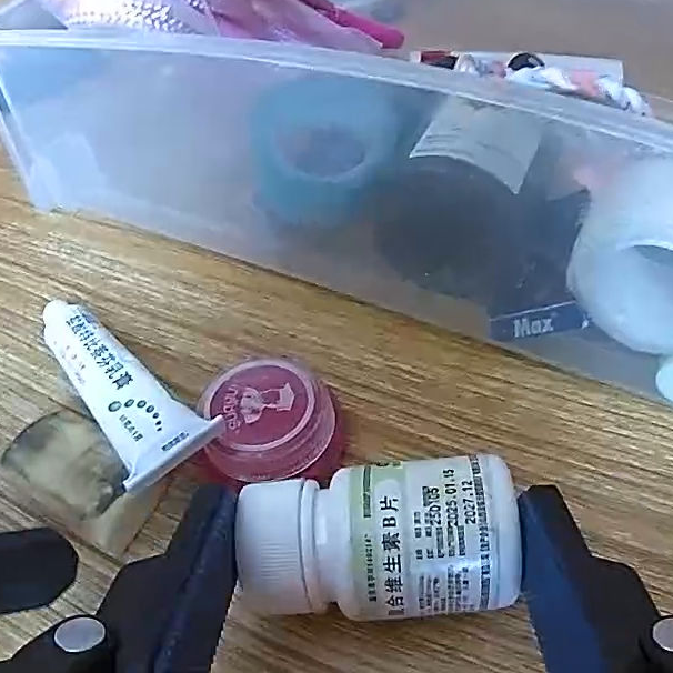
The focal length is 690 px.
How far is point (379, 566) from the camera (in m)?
0.109
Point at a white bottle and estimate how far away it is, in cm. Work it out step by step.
Location: (413, 538)
Endpoints: (371, 465), (385, 619)
Apparent size = √((385 - 371)² + (619 - 465)²) = 155 px
Real size ≈ 2.7 cm
Distance = focal length · real size / apparent size = 690 · 2.7 / 155 = 12.0 cm
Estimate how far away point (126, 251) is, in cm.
21.3
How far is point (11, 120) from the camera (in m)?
0.201
